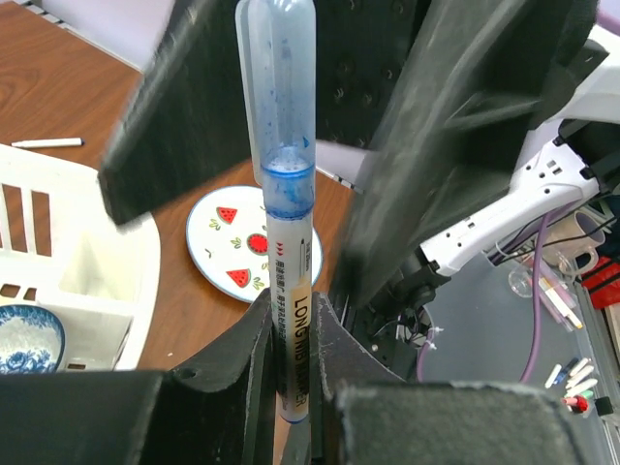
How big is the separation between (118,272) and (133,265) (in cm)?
4.5

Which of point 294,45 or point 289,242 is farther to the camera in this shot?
point 289,242

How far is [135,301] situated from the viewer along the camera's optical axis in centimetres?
31.9

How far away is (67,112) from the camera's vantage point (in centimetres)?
56.3

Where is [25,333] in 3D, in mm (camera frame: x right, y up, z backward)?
(-252, -85, -324)

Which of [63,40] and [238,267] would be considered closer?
[238,267]

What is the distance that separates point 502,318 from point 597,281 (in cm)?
130.9

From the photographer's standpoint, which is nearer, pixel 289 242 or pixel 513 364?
pixel 289 242

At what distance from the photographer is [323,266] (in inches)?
23.69

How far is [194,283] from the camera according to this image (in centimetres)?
49.2

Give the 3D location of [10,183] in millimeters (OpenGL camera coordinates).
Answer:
(-269, 46, -328)

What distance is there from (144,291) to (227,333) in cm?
22.6

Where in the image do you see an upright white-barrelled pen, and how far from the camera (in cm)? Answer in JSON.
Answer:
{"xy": [291, 291], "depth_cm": 10.1}

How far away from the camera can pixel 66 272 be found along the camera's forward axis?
0.339 meters

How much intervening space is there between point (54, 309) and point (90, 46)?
0.574 m

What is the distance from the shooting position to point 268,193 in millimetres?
82

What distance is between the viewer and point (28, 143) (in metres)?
0.502

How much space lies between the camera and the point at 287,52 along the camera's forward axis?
6.4cm
